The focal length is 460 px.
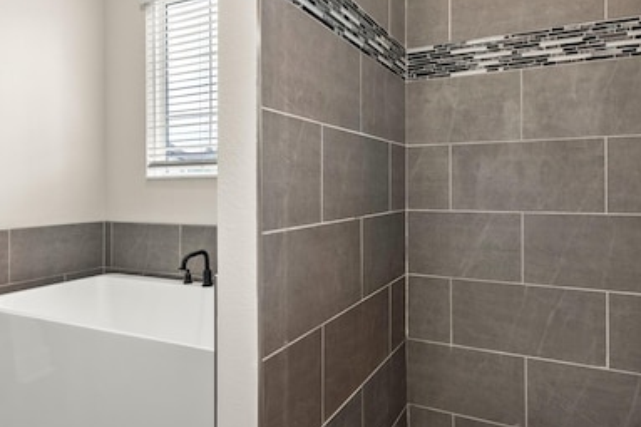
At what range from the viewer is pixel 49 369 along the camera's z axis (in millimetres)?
2014

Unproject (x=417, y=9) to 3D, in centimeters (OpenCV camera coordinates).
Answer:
(43, -89, 193)

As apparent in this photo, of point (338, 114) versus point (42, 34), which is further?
point (42, 34)

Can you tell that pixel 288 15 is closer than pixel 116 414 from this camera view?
Yes

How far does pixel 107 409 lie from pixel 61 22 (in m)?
2.25

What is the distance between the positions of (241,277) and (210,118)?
70.7 inches

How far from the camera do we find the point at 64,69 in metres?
2.85

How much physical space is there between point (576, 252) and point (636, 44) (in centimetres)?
79

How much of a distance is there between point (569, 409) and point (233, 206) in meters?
1.52

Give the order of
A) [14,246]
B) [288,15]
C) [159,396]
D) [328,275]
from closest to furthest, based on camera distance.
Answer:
[288,15] → [328,275] → [159,396] → [14,246]

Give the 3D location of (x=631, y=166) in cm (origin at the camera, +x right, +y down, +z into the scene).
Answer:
(113, -17, 160)

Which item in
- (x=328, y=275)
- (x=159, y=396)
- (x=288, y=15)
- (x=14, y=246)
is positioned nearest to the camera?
(x=288, y=15)

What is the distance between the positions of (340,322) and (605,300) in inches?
39.8

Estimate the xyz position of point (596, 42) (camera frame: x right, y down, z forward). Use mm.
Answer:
(1029, -636, 1613)

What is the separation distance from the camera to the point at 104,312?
9.27ft

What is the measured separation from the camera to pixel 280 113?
1.15m

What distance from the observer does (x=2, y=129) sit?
2.58 metres

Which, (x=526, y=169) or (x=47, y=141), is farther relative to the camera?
(x=47, y=141)

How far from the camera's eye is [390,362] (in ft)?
6.17

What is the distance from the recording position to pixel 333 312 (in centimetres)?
143

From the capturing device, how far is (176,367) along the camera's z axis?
1.66 metres

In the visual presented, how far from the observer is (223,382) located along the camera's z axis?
1183 millimetres

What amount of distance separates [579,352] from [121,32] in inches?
122
